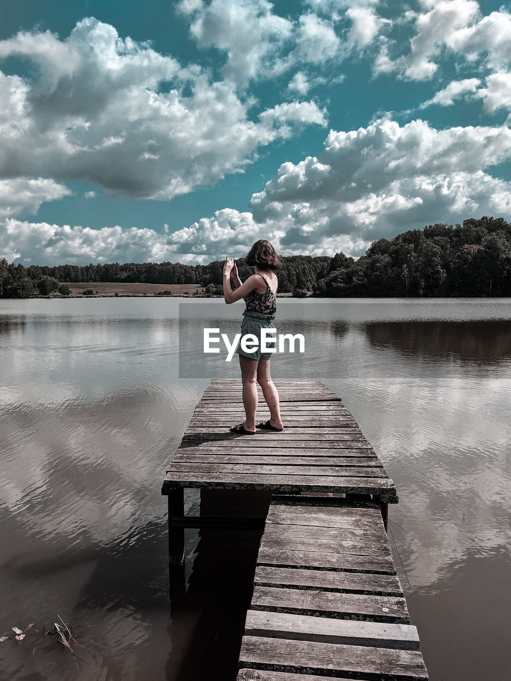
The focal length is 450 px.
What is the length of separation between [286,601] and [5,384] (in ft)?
39.2

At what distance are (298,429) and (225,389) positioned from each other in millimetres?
2587

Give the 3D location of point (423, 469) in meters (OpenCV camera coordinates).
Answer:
(2.43, 1.87, 6.46)

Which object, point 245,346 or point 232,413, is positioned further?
point 232,413

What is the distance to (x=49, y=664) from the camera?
3109 millimetres

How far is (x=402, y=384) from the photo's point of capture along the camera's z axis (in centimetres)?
1207

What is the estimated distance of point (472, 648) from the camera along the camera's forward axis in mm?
3246

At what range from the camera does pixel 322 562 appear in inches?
116

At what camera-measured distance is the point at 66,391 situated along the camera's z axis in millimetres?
11477

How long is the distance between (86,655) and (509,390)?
1101 centimetres

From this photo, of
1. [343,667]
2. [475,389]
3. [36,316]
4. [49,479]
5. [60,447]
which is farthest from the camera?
[36,316]

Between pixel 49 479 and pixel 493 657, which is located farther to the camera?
pixel 49 479

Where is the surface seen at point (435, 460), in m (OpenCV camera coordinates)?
(2.73, 1.83, 6.80)

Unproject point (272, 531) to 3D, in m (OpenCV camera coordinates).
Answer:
(0.13, 1.44, 3.37)

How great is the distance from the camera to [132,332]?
86.1ft

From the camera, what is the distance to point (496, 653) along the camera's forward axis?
320cm

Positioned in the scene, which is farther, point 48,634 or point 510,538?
point 510,538

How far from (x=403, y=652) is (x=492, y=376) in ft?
40.4

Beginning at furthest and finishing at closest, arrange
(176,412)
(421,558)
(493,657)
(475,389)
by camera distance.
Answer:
(475,389) > (176,412) > (421,558) > (493,657)

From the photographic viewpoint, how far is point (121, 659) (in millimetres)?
3170

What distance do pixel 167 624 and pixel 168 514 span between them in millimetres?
997

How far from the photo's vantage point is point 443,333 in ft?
83.1

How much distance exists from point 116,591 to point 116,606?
0.19 m
